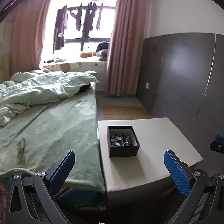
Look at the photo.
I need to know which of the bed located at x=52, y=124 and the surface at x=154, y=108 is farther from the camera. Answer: The surface at x=154, y=108.
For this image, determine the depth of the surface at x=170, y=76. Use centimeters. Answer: 102.6 centimeters.
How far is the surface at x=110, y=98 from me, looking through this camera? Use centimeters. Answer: 192.0 centimeters.
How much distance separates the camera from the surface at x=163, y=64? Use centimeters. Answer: 112.0 centimeters.
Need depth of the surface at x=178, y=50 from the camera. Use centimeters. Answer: 82.4 centimeters.
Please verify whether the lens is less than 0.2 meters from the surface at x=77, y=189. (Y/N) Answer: N.
